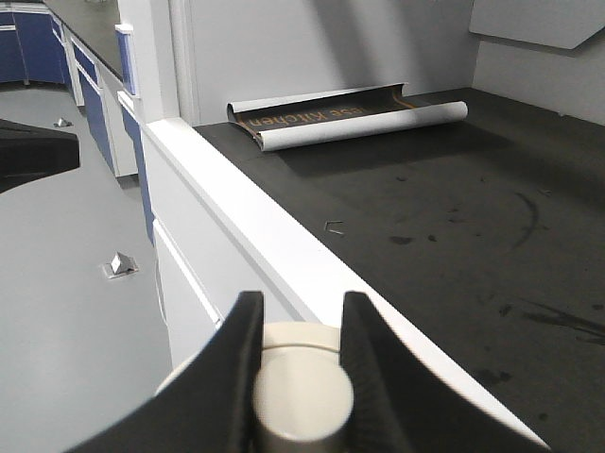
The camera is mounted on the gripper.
lens-to-point at [46, 415] distance - 1.275 metres.
additional distance the point at [522, 356] beyond the point at [318, 393] - 0.279 metres.
distance the point at [64, 297] to the point at [11, 418] - 0.524 metres.
camera depth of the point at [341, 56] - 0.961 metres.
viewer distance to the point at [11, 418] - 1.260 metres.
the point at [64, 297] range from camera - 1.717 metres.
the point at [318, 393] → the point at [522, 356] length - 0.335 metres.
